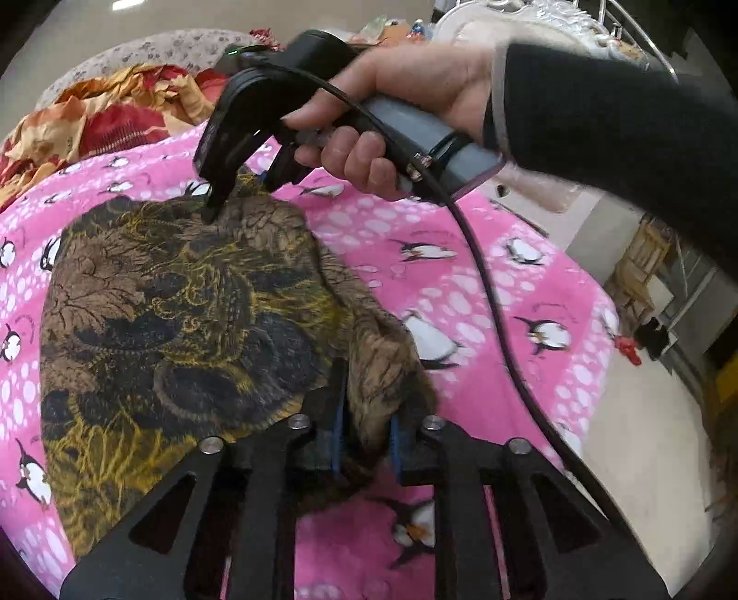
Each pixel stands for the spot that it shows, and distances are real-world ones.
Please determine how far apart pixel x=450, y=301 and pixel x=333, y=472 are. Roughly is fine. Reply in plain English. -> They're about 18 cm apart.
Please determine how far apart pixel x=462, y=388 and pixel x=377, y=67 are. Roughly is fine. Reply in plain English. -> They're about 19 cm apart.
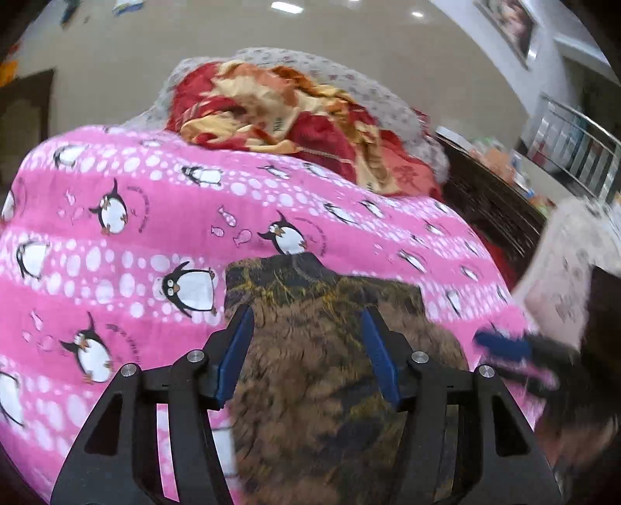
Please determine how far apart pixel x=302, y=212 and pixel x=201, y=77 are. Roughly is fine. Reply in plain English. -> They're about 57 cm apart.
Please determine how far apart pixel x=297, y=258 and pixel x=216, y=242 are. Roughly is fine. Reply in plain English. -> They're about 8 cm apart.
